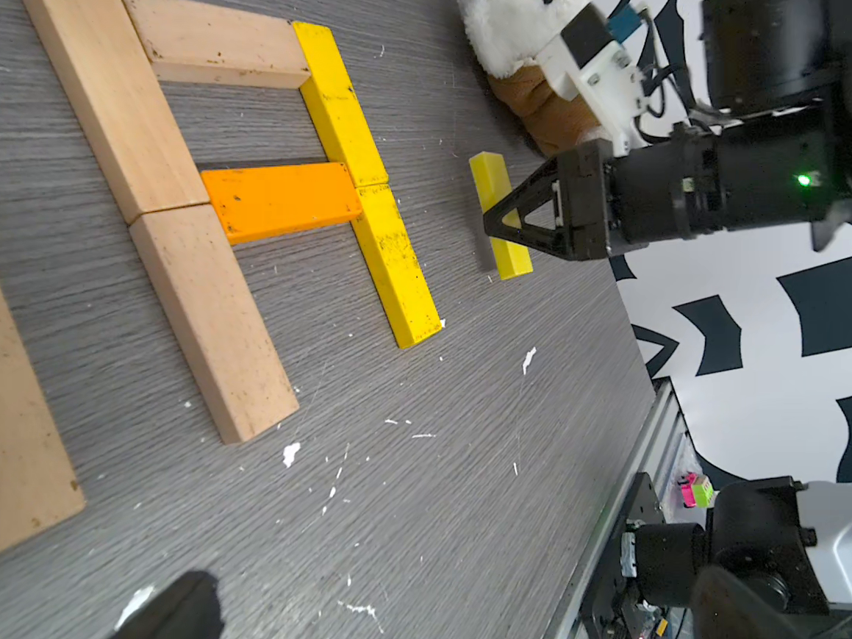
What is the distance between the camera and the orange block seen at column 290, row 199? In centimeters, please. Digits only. 24.2
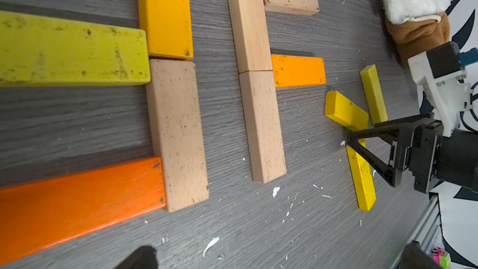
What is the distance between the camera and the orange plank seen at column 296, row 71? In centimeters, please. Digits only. 25.8
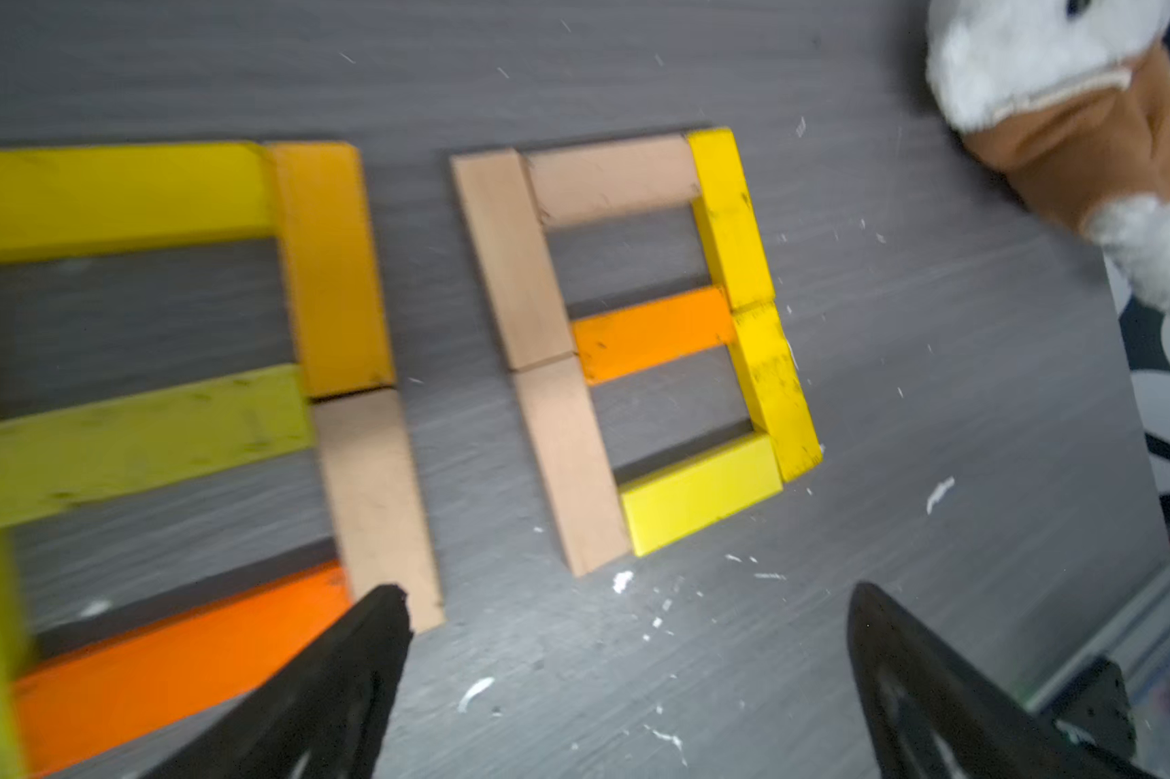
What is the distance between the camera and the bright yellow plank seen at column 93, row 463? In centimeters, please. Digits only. 14.5
